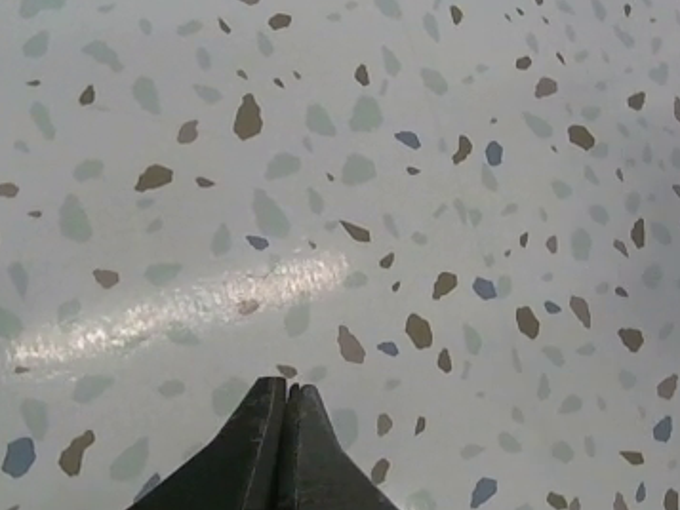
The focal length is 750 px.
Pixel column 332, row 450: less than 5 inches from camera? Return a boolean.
True
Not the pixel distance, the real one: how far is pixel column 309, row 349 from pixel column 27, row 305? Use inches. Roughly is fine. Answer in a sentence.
Between pixel column 309, row 349 and pixel column 27, row 305, the distance is 5 inches.
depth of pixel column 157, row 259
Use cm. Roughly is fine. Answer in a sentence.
In camera coordinates, pixel column 157, row 259 has a depth of 33 centimeters.
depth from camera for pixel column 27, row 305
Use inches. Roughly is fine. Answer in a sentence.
The camera sees pixel column 27, row 305 at a depth of 12 inches.
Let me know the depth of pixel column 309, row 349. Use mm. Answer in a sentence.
Measured from the camera, pixel column 309, row 349 is 354 millimeters away.
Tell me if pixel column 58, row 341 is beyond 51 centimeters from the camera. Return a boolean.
False
